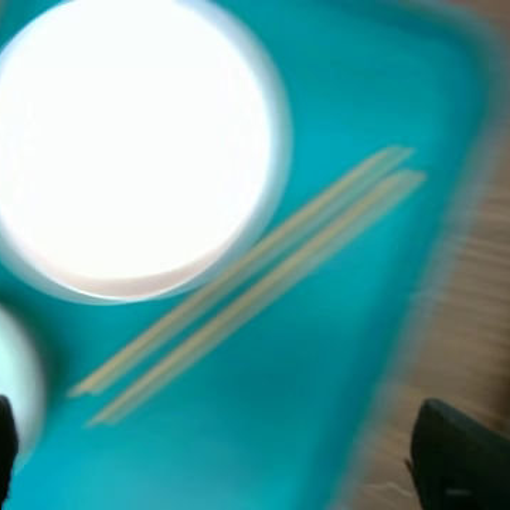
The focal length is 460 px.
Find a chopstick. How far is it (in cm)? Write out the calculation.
Position in the image: (397, 186)
Edge pixels: (106, 423), (415, 172)
Size in the image = sqrt((415 - 106)^2 + (423 - 172)^2) = 398 px
True size: about 24.4 cm
Distance from the camera = focal length * true size / size in the image = 460 * 24.4 / 398 = 28.2 cm
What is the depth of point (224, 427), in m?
0.282
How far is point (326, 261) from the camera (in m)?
0.274
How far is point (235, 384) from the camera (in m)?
0.281
